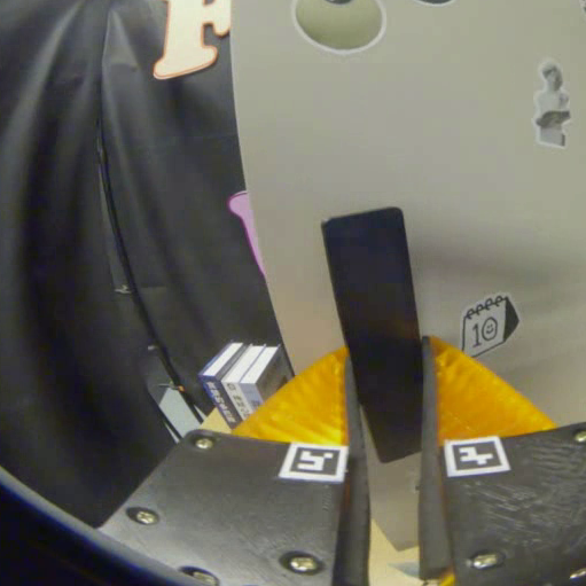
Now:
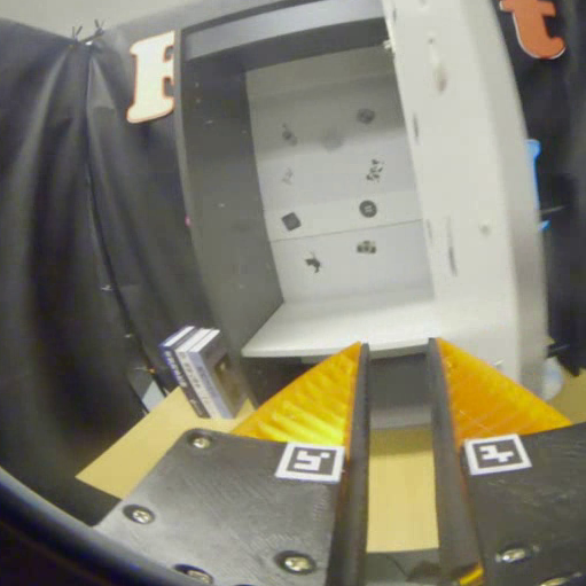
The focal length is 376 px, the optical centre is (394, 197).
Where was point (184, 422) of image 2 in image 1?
hidden
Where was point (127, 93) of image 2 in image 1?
[155, 45]
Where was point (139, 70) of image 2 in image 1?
[171, 17]
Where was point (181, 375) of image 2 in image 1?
[229, 409]
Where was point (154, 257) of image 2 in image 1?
[186, 250]
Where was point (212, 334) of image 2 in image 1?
[267, 354]
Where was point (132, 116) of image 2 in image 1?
[160, 71]
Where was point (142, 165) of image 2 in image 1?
[170, 133]
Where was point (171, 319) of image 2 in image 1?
[207, 331]
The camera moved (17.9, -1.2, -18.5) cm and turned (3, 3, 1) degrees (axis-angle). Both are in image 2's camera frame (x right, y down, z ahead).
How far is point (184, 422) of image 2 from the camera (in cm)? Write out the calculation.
In image 1: hidden, so can't triangulate
Estimated depth ≈ 67.7 cm
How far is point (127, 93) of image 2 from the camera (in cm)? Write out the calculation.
In image 1: (155, 45)
Lens distortion: too large to triangulate
Estimated depth ≈ 87.3 cm
